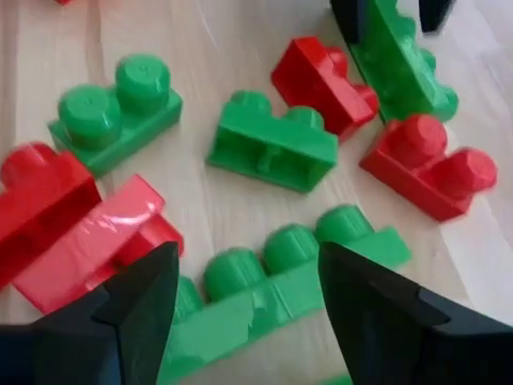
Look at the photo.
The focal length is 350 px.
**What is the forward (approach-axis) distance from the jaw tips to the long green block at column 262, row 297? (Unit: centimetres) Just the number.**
2.4

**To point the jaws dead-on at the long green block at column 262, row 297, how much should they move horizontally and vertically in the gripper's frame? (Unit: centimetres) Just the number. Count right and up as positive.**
0.8, -3.4

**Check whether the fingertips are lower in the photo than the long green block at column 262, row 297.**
no

